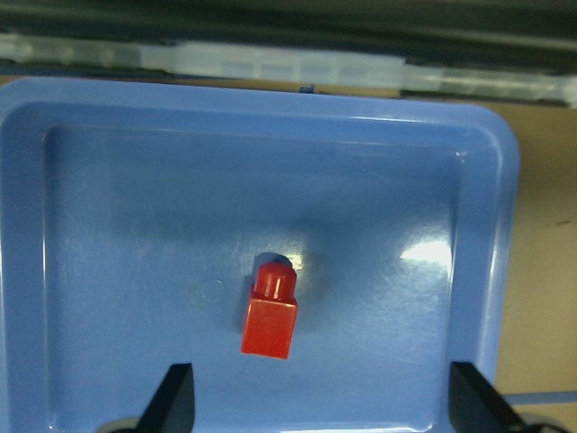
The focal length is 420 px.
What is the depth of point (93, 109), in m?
0.25
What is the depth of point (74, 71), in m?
0.12
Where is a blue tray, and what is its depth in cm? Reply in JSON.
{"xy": [149, 194], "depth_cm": 27.8}
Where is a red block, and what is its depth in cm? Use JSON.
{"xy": [271, 313], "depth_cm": 26.4}
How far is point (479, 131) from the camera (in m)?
0.27
